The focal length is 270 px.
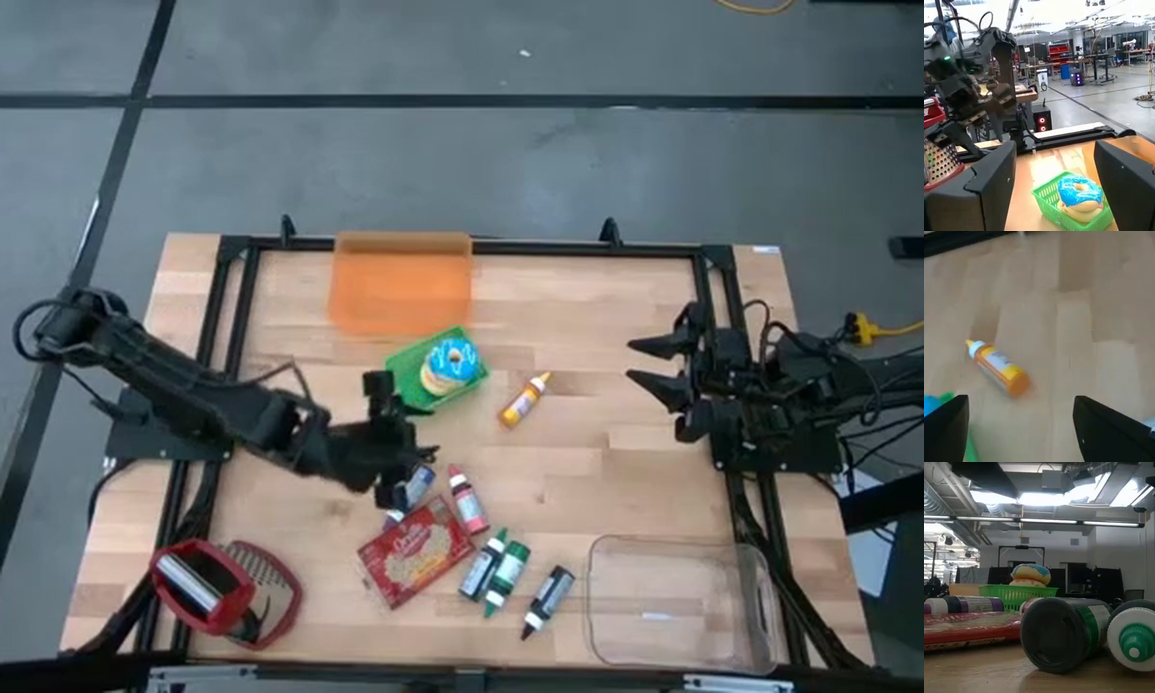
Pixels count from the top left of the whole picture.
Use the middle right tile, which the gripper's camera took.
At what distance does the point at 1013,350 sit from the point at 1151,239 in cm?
27.0

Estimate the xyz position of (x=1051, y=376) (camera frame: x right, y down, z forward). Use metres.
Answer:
(0.014, 0.038, 0.341)

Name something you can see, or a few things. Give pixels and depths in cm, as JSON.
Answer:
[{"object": "small yellow bottle", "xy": [998, 369], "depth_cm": 32.5}]

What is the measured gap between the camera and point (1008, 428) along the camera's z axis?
31.3 centimetres

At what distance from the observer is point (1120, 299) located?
15.24 inches

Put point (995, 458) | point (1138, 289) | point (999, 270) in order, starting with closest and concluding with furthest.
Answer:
point (995, 458), point (1138, 289), point (999, 270)

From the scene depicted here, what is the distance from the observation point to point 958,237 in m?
0.594

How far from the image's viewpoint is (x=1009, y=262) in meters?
0.509

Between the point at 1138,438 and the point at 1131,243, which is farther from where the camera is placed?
the point at 1131,243

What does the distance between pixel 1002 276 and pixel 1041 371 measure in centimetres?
22.5

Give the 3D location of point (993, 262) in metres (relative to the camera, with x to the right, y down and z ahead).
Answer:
(-0.092, -0.165, 0.524)

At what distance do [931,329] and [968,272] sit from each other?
0.147 metres

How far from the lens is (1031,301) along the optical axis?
432 mm

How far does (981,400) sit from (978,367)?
0.055 meters

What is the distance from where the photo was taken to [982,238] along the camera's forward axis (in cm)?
57.9

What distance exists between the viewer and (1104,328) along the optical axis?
0.366 meters

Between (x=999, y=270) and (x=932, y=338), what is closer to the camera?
(x=932, y=338)

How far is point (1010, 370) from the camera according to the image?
31.9cm
